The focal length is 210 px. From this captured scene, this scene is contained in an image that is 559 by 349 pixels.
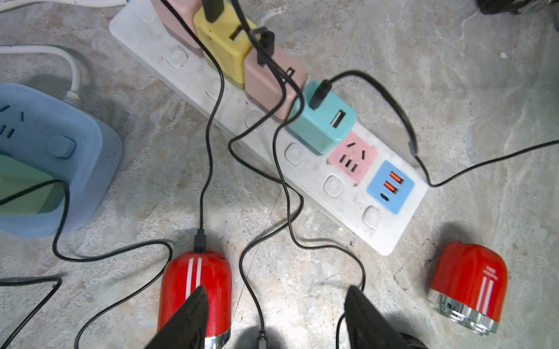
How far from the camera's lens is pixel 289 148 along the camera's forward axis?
179mm

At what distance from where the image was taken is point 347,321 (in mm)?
92

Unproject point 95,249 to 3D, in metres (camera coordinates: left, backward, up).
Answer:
(0.162, -0.183, -0.062)

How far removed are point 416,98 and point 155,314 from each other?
12.89 inches

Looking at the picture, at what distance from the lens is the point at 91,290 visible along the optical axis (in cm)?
18.1

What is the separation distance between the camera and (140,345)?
18.1 centimetres

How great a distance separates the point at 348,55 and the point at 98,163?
25.6 centimetres

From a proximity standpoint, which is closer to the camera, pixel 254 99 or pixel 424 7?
pixel 254 99

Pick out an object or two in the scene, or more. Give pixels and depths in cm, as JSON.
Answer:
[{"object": "white power strip", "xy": [386, 233], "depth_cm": 18.3}, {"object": "corded red shaver", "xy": [216, 282], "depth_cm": 16.4}]

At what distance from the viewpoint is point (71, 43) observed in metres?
0.200

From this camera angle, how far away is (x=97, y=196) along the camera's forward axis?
6.88 inches

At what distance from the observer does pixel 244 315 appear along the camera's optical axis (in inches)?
7.49

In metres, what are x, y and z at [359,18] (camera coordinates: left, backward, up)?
(-0.090, -0.236, 0.164)

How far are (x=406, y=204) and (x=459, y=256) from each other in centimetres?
7.3

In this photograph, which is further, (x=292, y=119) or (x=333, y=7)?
(x=333, y=7)

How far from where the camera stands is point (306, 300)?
198 mm

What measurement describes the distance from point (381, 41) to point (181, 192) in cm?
26.1

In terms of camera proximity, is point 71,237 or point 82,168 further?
point 71,237
